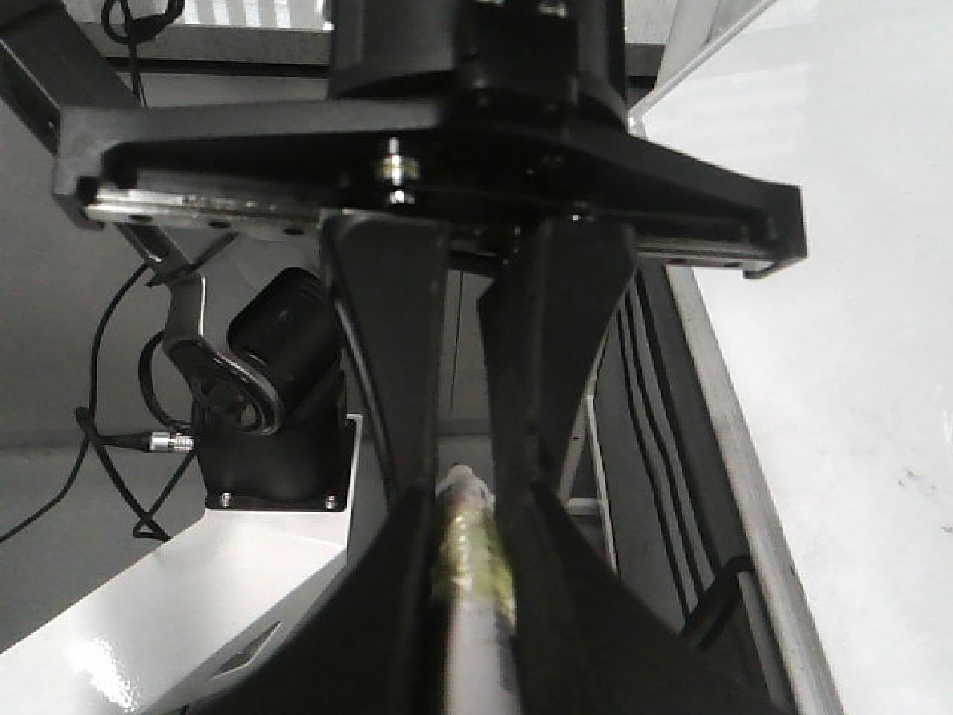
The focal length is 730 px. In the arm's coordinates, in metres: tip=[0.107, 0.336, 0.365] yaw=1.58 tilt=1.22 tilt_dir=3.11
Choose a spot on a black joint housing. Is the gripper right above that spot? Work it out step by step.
Black joint housing: at (276, 393)
Going straight down, the gripper lands at: (486, 540)
Error right in the picture ≈ -0.092 m
Error up in the picture ≈ 0.215 m
Picture right, in the arm's axes = (cos(yaw), sin(yaw)) = (cos(1.58), sin(1.58)) = (-0.009, 1.000)
Picture up, in the arm's axes = (-sin(yaw), cos(yaw)) = (-1.000, -0.009)
Move = error right × picture right + error up × picture up = -0.092 × (-0.009, 1.000) + 0.215 × (-1.000, -0.009) = (-0.214, -0.094) m
Goal = tip + move = (0.107, 0.336) + (-0.214, -0.094) = (-0.107, 0.242) m
Length of the move = √((-0.214)² + (-0.094)²) = 0.234 m
Lined up (within 0.02 m)? 0.234 ≥ 0.02, so no
